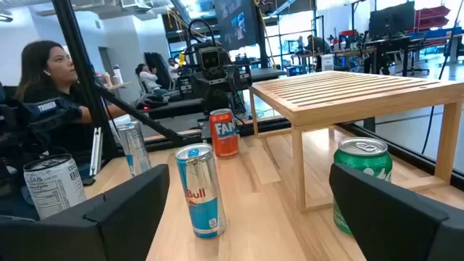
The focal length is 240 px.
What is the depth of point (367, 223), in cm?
8.2
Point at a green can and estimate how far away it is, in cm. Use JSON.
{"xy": [361, 153], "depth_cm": 27.0}
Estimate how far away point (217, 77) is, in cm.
58.5
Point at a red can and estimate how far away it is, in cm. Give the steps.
Position in the image: (221, 120)
Opposite edges: (219, 110), (228, 157)
Size in pixels = √((228 − 219)² + (157 − 110)²) = 48 px
Actual size ≈ 12.3 cm
Distance from the camera = focal length × actual size ÷ size in pixels = 240 × 12.3 ÷ 48 = 61.5 cm
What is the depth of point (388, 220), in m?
0.07
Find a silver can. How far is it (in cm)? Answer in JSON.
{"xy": [133, 142], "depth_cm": 55.6}
